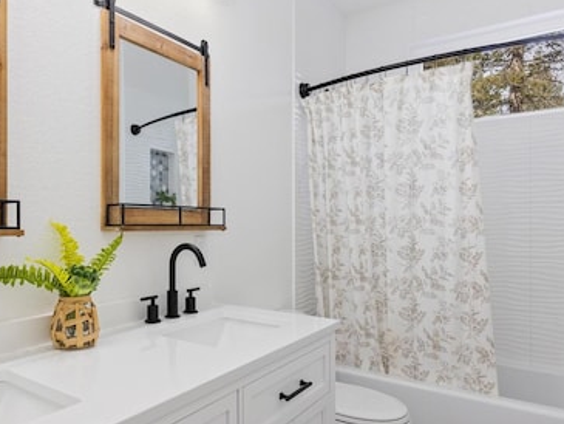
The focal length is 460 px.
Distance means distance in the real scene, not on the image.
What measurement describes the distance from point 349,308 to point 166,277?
1.19m

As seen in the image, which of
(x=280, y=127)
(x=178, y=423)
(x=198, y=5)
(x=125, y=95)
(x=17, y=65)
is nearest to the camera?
(x=178, y=423)

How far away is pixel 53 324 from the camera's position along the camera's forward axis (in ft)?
3.67

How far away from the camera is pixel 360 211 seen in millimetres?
2479

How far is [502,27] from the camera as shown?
3.02m

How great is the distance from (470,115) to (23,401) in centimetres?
211

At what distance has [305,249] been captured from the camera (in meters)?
2.64

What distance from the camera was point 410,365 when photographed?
7.76 ft

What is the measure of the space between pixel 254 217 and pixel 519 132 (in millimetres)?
1707

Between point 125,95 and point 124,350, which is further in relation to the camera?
point 125,95

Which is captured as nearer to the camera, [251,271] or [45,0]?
[45,0]

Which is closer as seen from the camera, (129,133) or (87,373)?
(87,373)

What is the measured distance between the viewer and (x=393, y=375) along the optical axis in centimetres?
240

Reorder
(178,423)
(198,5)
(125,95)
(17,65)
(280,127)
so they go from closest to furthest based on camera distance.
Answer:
(178,423), (17,65), (125,95), (198,5), (280,127)

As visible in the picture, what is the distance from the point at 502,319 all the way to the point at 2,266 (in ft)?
8.98

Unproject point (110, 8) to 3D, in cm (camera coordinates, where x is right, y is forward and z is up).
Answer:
(-54, 138, 64)

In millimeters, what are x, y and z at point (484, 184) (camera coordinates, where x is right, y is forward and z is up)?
(1162, 2993, 155)

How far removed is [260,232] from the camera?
7.29 ft

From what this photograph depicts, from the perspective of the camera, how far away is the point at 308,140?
2641 millimetres

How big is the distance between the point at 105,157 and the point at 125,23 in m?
0.46

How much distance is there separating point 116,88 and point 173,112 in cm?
29

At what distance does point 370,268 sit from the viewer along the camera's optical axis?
96.7 inches

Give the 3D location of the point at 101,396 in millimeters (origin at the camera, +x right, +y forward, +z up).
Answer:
(-346, 820, -354)
